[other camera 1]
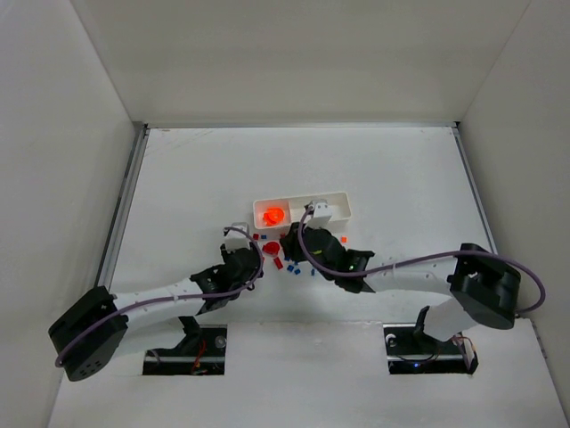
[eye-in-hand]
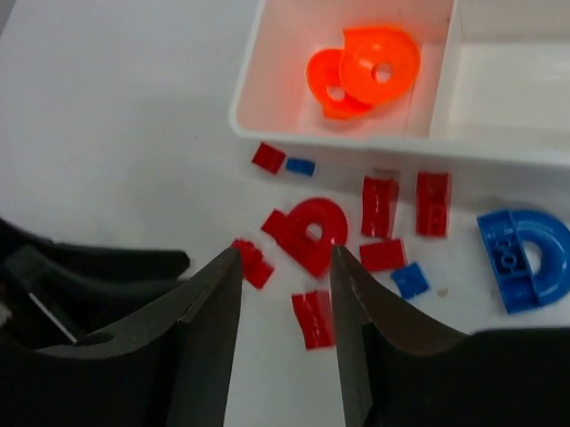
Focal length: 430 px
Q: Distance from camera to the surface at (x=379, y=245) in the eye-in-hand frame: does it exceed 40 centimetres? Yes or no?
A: no
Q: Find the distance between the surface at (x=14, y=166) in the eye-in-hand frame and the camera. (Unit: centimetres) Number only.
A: 42.5
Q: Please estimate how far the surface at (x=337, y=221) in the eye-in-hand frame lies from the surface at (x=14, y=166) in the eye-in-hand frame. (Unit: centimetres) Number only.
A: 34.7
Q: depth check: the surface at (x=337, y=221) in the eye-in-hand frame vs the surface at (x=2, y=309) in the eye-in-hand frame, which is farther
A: surface at (x=337, y=221) in the eye-in-hand frame
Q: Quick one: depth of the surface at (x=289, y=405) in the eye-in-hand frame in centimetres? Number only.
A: 25.2
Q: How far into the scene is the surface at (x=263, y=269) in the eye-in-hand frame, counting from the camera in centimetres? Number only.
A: 27.0
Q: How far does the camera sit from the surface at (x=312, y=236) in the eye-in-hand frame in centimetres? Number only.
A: 25.3
